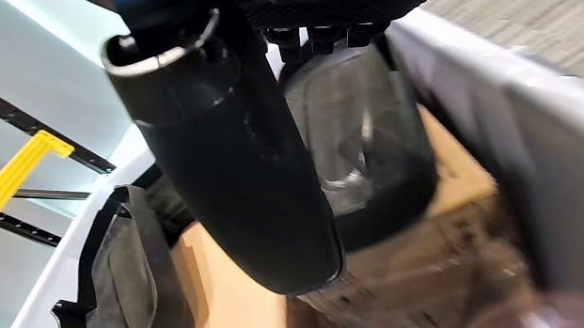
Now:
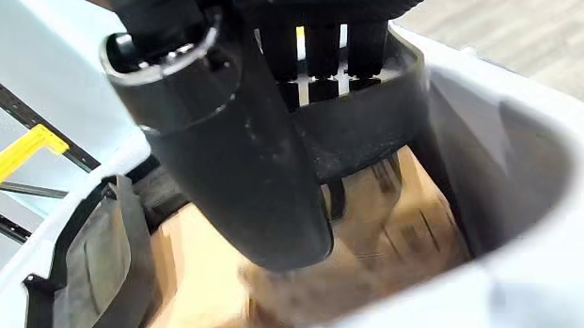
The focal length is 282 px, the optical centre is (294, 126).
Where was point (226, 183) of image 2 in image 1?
on the gripper
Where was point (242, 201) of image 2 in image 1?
on the gripper
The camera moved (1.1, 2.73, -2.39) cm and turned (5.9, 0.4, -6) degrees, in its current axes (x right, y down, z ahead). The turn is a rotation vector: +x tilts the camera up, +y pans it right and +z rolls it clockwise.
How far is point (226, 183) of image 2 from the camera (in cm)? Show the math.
Match in image 1: it moves with the camera, so can't triangulate
Depth ≈ 6.3 cm
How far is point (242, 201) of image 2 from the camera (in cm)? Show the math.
Match in image 1: it moves with the camera, so can't triangulate
Depth ≈ 6.7 cm
